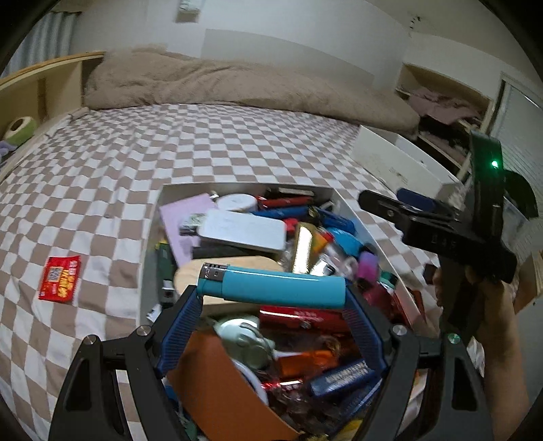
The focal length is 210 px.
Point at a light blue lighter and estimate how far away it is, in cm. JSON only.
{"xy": [272, 287], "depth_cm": 10.6}
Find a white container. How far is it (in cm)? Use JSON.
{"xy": [342, 205], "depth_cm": 28.6}
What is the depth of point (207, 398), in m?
0.087
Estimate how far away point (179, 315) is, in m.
0.083
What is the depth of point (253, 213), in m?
0.233
